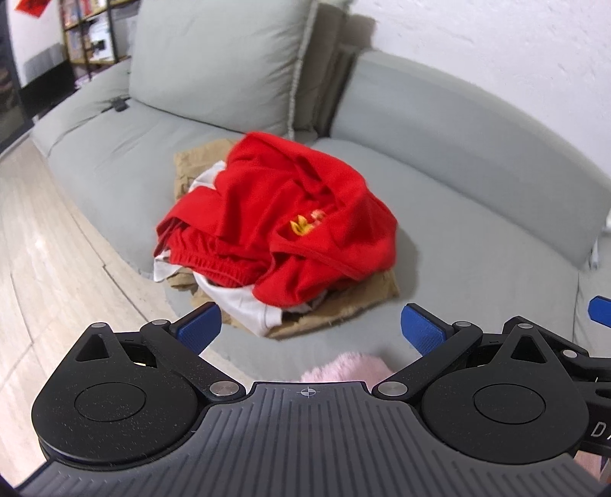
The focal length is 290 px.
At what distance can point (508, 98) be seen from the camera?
61.3 centimetres

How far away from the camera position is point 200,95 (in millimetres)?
727

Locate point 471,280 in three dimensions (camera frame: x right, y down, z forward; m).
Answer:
(0.301, 0.078, 0.474)

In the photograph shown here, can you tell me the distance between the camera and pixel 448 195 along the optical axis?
64.9cm

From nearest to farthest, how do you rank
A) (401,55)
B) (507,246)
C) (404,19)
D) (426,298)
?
(426,298) → (507,246) → (404,19) → (401,55)

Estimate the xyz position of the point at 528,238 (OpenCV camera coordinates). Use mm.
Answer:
(551, -1, 573)

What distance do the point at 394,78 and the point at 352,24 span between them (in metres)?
0.268

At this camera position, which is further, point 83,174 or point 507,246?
point 83,174

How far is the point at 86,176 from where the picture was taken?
649 mm

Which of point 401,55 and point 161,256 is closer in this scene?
point 161,256

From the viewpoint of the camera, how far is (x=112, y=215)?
1.869ft

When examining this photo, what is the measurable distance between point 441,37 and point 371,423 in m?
0.922

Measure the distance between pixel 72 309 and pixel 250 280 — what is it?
35.57 inches

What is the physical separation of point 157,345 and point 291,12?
0.734m

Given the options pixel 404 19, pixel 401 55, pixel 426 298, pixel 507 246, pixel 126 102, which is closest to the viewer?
pixel 426 298

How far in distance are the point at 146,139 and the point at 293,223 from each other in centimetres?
71.4

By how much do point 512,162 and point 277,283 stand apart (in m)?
0.685

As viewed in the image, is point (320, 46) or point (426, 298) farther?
point (320, 46)

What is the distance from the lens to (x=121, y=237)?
545 mm

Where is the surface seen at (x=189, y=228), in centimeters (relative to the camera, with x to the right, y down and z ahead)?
(-17.3, -1.5, 37.5)

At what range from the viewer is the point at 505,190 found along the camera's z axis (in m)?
0.628

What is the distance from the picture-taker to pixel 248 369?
1.154ft

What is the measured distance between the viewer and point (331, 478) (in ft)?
0.121
